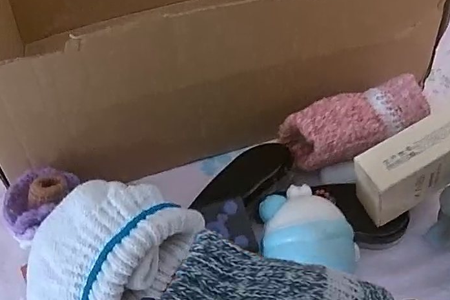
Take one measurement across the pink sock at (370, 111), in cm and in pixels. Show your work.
Actual span ≈ 8.3 cm
Opposite edges: (292, 152), (421, 85)
Apparent span = √((421 - 292)² + (152 - 85)²) = 145 px
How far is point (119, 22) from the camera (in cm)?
40.4
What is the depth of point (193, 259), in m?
0.14
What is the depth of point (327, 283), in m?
0.14
